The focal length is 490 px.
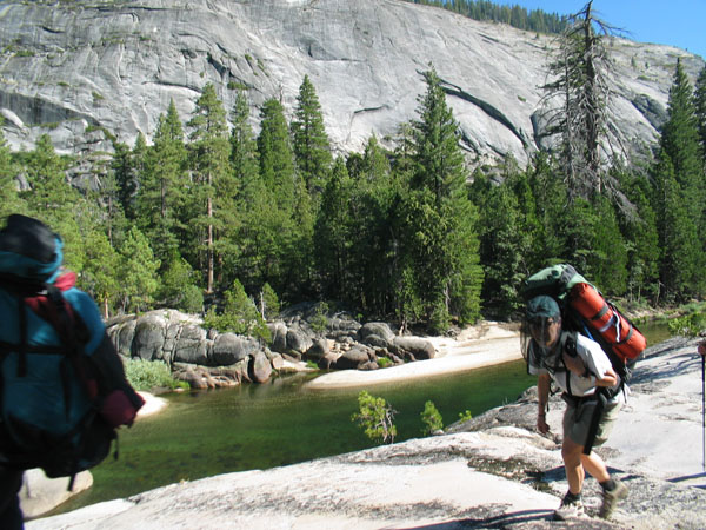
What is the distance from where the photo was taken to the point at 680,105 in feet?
154

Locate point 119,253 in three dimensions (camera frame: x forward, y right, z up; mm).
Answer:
(33125, -15790, 756)

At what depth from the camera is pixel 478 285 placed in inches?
1291

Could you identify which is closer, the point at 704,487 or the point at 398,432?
the point at 704,487

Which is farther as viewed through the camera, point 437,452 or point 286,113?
point 286,113

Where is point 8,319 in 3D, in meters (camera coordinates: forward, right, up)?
(2.25, -1.58, -0.25)

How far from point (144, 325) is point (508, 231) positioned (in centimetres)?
2454

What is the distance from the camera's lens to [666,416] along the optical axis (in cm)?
645

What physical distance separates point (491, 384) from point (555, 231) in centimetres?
1633

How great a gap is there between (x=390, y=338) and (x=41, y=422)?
88.1 ft

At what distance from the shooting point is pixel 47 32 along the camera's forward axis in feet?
222

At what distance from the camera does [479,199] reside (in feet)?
143

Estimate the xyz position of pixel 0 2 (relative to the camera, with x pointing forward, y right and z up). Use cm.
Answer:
(7194, -5174, 3844)

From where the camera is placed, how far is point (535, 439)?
20.3ft

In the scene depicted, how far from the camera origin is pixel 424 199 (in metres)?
32.1

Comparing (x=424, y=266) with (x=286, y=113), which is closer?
(x=424, y=266)

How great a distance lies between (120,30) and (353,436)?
243 feet

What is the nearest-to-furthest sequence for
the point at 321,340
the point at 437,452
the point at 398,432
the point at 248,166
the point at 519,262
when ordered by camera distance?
the point at 437,452, the point at 398,432, the point at 321,340, the point at 519,262, the point at 248,166

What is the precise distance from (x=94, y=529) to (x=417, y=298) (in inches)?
1069

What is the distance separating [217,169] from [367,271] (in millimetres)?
14233

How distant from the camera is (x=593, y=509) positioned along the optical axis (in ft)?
11.5

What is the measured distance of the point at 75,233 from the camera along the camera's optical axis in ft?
96.2

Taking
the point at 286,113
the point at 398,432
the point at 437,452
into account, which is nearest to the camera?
the point at 437,452
